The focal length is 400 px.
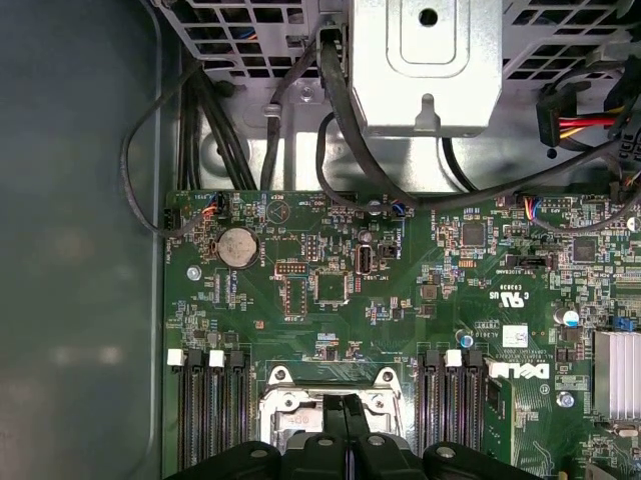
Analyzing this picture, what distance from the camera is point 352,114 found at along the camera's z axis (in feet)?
0.446

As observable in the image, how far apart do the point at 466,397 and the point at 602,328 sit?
80 millimetres

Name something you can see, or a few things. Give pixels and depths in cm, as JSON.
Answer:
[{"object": "metal drive bracket", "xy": [426, 60], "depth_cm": 12.6}]

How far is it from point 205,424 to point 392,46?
195 millimetres

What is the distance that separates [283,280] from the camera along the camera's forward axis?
20.8 centimetres

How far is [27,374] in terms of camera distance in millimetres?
117

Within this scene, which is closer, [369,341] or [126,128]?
[126,128]

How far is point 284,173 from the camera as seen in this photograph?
0.733 ft

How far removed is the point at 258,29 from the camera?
0.551 ft

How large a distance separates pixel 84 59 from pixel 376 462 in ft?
0.539

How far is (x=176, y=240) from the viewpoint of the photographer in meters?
0.210

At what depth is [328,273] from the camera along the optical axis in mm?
208

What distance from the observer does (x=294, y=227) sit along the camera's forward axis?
0.209 metres

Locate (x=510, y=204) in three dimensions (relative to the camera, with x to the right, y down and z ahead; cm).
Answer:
(9.9, -2.1, 20.5)

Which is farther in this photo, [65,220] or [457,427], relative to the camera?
[457,427]

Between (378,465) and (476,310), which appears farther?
(476,310)

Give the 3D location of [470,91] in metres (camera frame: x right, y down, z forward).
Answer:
(0.048, -0.049, 0.126)

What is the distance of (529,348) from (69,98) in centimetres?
23.3
